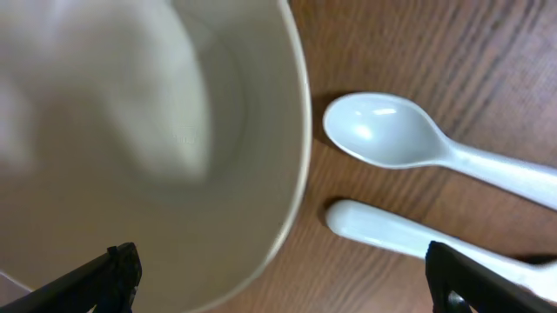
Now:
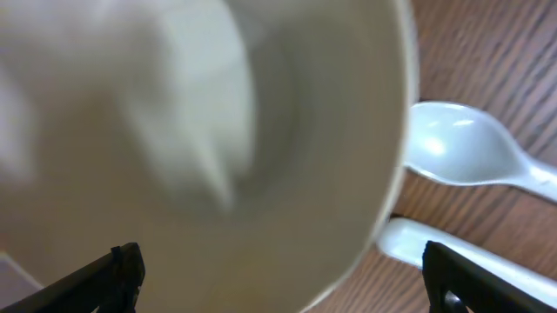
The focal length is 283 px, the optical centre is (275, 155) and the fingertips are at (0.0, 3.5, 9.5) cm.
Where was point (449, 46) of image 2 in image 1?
[378, 41]
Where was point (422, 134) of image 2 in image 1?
[356, 123]
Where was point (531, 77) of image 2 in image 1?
[451, 67]
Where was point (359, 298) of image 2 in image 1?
[319, 276]
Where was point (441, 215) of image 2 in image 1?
[384, 196]
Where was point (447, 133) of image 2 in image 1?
[377, 121]
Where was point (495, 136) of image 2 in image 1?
[421, 123]
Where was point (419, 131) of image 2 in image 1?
[352, 120]
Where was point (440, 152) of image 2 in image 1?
[373, 139]
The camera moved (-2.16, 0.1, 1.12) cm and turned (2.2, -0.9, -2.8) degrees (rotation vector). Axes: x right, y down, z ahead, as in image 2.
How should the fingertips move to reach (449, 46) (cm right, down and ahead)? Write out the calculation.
In image 1: (378, 41)
Lens distortion: small
With the camera's turn undone = (378, 41) rotated by (-2.2, 0.9, 2.8) degrees = (387, 58)
Parallax in x = 387 - 449 = -62 px
Pixels from centre = 387 - 275 = 112 px
Depth = (focal length × move right - pixels from centre × move ahead) / parallax = (283 × (-2.16) - 112 × 1.12) / (-62) = (-611.28 - 125.44) / (-62) = -736.72 / (-62) = 11.9 cm
Right of the camera = (x - centre x) × depth / focal length = (449 - 275) × 11.9 / 283 = 7.3 cm
Down from the camera = (y - centre y) × depth / focal length = (46 - 155) × 11.9 / 283 = -4.6 cm
Offset = (right, down, depth) - fingertips = (7.3, -4.6, 11.9) - (0.0, 3.5, 9.5) = (7.3, -8.1, 2.4) cm
Between the fingers? no
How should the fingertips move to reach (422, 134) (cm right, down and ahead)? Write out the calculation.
In image 1: (356, 123)
Lens distortion: small
With the camera's turn undone = (356, 123) rotated by (-2.2, 0.9, 2.8) degrees = (362, 138)
Parallax in x = 362 - 422 = -60 px
Pixels from centre = 362 - 275 = 87 px
Depth = (focal length × move right - pixels from centre × move ahead) / parallax = (283 × (-2.16) - 87 × 1.12) / (-60) = (-611.28 - 97.44) / (-60) = -708.72 / (-60) = 11.8 cm
Right of the camera = (x - centre x) × depth / focal length = (422 - 275) × 11.8 / 283 = 6.1 cm
Down from the camera = (y - centre y) × depth / focal length = (134 - 155) × 11.8 / 283 = -0.9 cm
Offset = (right, down, depth) - fingertips = (6.1, -0.9, 11.8) - (0.0, 3.5, 9.5) = (6.1, -4.4, 2.3) cm
Between the fingers? no
